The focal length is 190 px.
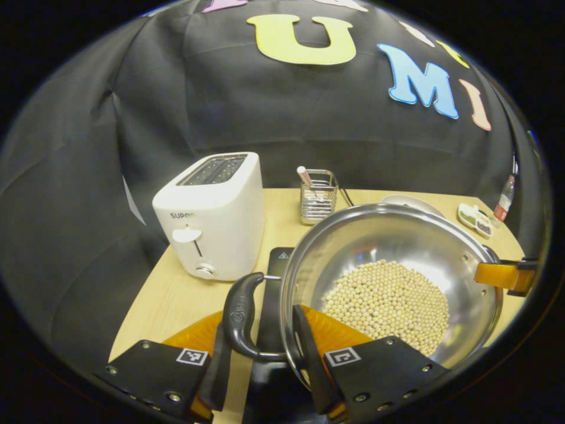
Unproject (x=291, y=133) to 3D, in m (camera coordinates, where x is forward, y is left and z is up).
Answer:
(0.518, -0.029, 0.264)

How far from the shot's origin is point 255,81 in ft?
1.343

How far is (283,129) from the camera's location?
1.665 ft

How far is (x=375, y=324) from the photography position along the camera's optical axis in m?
0.160

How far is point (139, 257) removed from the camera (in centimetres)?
52.5

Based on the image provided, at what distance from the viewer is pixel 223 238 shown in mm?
232

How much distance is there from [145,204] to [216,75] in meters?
0.587

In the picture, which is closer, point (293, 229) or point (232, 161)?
point (232, 161)

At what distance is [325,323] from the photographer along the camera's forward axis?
0.347ft

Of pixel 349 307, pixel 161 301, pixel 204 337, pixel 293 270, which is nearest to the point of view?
pixel 204 337

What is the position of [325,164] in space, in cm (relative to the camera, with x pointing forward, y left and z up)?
(57.7, -14.1, 17.5)

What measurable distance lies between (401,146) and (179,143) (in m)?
0.742

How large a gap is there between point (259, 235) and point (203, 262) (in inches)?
5.15

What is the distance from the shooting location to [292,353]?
8.6 centimetres

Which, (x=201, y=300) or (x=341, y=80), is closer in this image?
(x=201, y=300)

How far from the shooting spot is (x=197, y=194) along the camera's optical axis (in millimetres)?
216

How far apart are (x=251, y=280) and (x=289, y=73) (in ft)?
1.882

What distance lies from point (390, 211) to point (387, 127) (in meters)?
0.450

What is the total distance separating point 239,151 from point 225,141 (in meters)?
0.058

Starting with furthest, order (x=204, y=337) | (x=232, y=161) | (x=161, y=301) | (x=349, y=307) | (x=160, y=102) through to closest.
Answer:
1. (x=160, y=102)
2. (x=232, y=161)
3. (x=161, y=301)
4. (x=349, y=307)
5. (x=204, y=337)

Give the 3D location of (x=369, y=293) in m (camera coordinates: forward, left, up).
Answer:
(0.200, -0.113, -0.116)

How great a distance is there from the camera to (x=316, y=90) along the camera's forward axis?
435 mm

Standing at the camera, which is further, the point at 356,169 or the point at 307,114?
the point at 356,169
